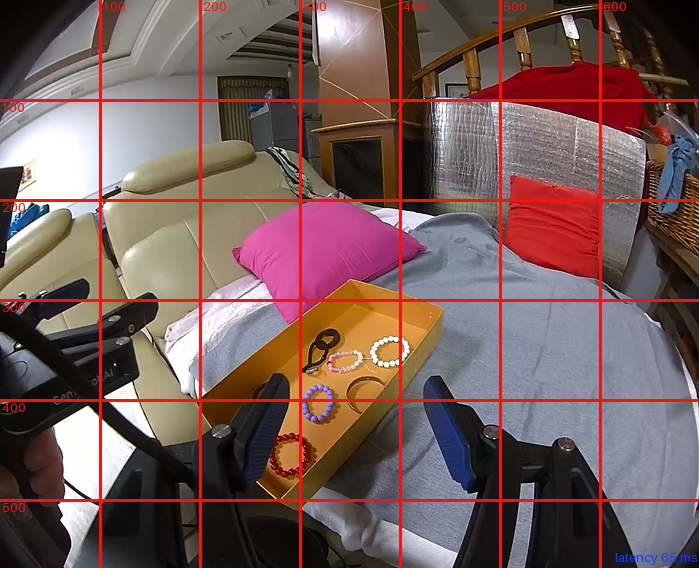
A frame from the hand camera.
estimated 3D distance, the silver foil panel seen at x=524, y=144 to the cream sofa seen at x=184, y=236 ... 127.1 cm.
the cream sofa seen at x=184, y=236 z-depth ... 64.2 cm.
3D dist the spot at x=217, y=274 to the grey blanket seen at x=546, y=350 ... 80.8 cm.
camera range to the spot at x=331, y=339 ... 48.2 cm.
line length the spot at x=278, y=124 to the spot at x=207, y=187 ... 388.0 cm.
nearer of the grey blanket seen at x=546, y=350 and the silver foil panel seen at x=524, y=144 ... The grey blanket.
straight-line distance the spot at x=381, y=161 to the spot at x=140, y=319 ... 112.0 cm.
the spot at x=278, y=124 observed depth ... 353.3 cm.
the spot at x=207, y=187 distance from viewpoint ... 75.2 cm.
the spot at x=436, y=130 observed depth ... 97.3 cm.
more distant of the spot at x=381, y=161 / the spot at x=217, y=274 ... The spot at x=381, y=161.
